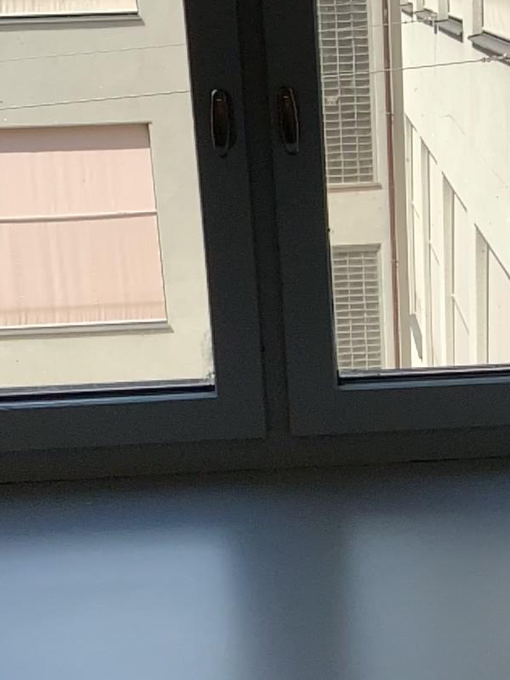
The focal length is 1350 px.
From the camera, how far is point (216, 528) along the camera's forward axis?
1559 millimetres

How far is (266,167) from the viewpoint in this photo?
162 centimetres

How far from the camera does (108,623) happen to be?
1.34 m

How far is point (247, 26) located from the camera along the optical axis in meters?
1.58

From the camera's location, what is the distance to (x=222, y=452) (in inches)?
67.8

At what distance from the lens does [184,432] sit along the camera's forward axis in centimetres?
174
